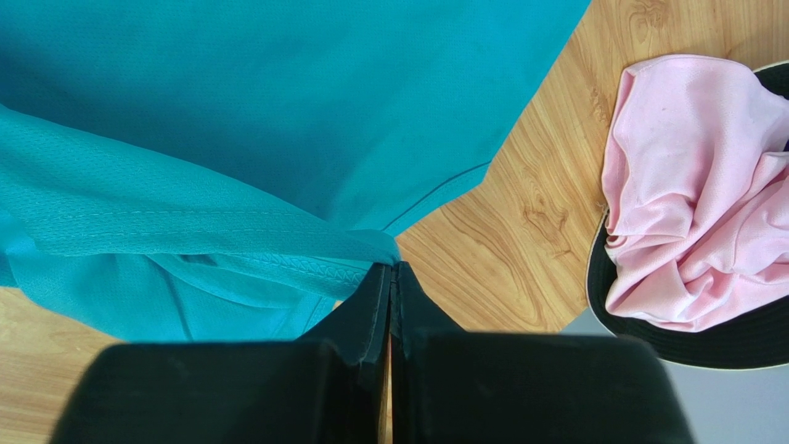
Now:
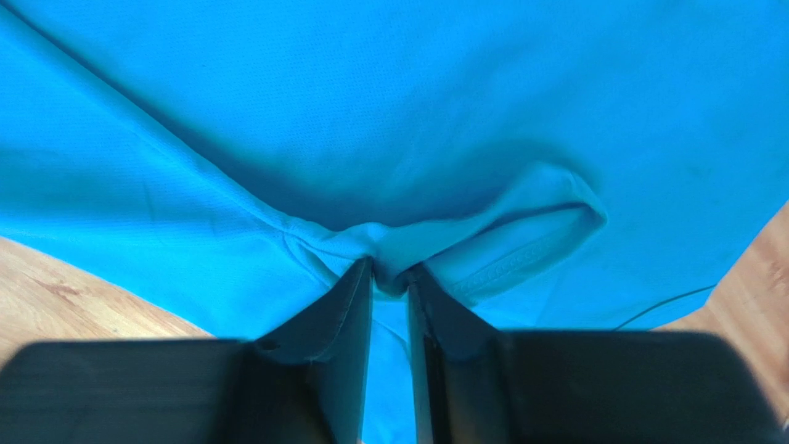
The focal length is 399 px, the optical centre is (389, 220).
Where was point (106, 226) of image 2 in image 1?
out of view
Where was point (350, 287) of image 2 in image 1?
on the gripper
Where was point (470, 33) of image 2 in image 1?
out of view
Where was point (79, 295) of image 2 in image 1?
out of view
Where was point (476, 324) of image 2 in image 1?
on the gripper
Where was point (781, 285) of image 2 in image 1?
[597, 111]
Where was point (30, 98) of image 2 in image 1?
out of view
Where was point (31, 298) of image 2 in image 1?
out of view
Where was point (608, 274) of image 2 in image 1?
[476, 91]
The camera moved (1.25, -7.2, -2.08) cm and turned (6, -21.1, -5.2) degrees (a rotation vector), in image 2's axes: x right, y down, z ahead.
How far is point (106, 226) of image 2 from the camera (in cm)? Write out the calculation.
Same point in image 1: out of view, so can't triangulate
Estimated depth ≈ 19.3 cm
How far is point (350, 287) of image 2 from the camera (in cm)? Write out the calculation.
Same point in image 1: it moves with the camera, so can't triangulate
Estimated depth ≈ 11.0 cm
